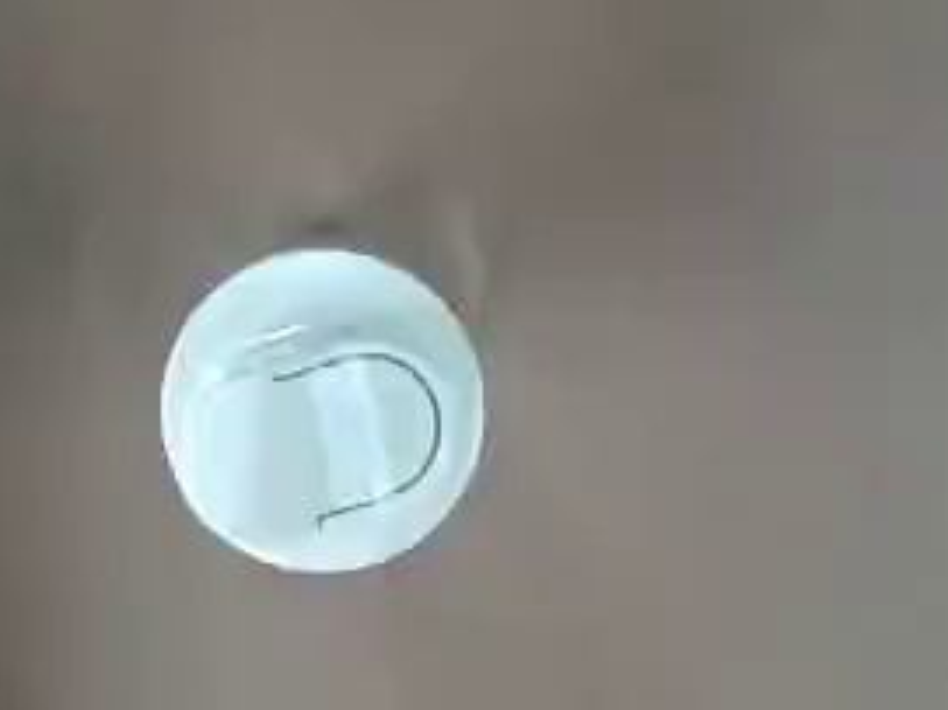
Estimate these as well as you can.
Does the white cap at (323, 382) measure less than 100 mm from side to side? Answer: yep
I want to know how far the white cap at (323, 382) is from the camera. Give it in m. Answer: about 0.217 m
